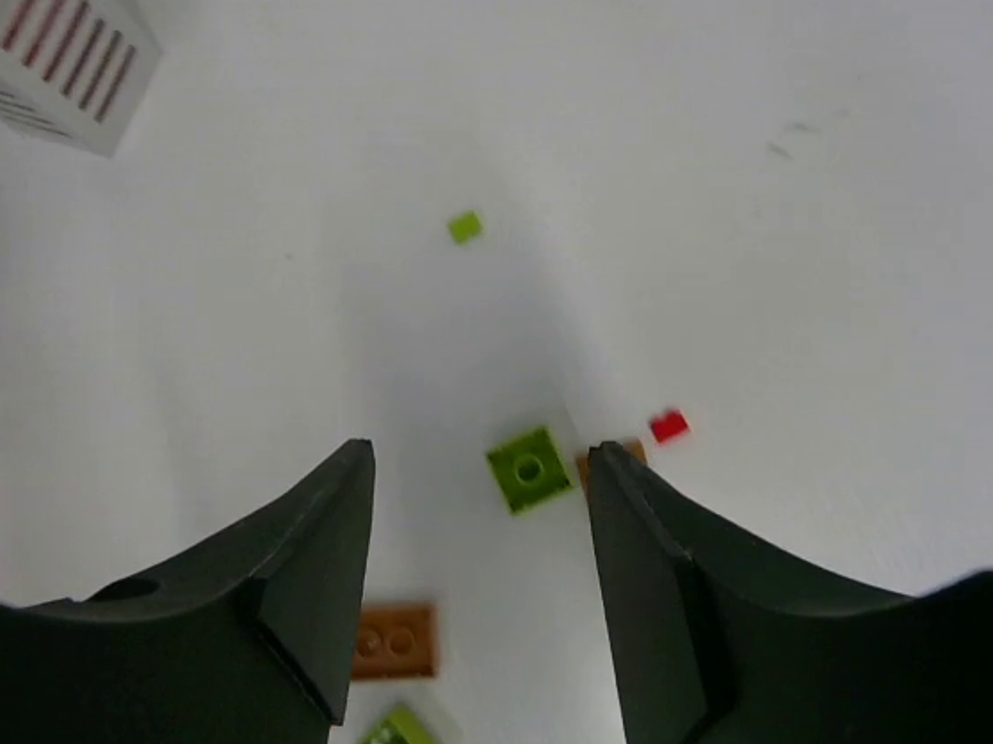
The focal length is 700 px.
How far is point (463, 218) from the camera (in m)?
0.366
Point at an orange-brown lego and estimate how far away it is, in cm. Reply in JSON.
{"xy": [395, 646], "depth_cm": 31.7}
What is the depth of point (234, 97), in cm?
40.8
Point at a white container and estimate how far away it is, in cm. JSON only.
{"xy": [50, 54], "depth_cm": 35.4}
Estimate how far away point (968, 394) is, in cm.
31.4
